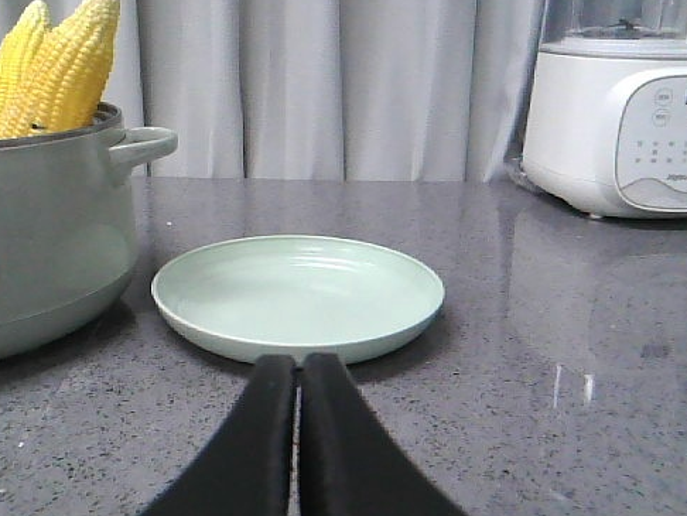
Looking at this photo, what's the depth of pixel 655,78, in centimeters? 65.9 centimeters
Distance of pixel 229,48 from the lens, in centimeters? 81.4 centimeters
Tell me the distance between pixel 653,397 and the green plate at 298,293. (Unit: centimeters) 23.1 centimeters
